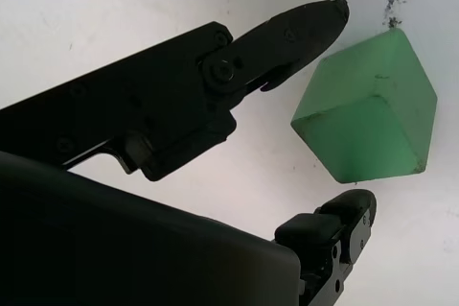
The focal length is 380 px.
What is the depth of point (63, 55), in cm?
29.5
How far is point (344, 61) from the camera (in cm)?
18.2
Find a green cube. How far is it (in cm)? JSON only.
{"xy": [366, 110], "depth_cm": 15.3}
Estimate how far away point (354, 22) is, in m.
0.180
